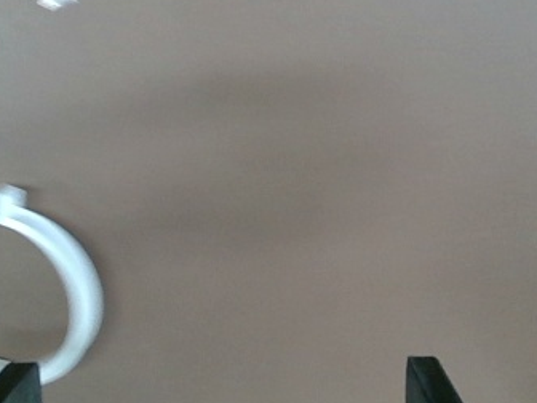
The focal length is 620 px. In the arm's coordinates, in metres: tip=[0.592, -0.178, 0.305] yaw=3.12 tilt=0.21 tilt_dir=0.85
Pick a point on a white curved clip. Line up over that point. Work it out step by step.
White curved clip: at (83, 296)
Spot straight below the gripper: (308, 119)
Error right in the picture ≈ -0.184 m
Error up in the picture ≈ -0.147 m
Picture right, in the arm's axes = (cos(yaw), sin(yaw)) = (cos(3.12), sin(3.12)) = (-1.000, 0.022)
Picture up, in the arm's axes = (-sin(yaw), cos(yaw)) = (-0.022, -1.000)
Move = error right × picture right + error up × picture up = -0.184 × (-1.000, 0.022) + (-0.147) × (-0.022, -1.000) = (0.187, 0.143) m
New position = tip + move = (0.592, -0.178) + (0.187, 0.143) = (0.779, -0.035) m
Length of the move = √(0.187² + 0.143²) = 0.235 m
Lined up to begin with (within 0.02 m)? 0.235 ≥ 0.02, so no
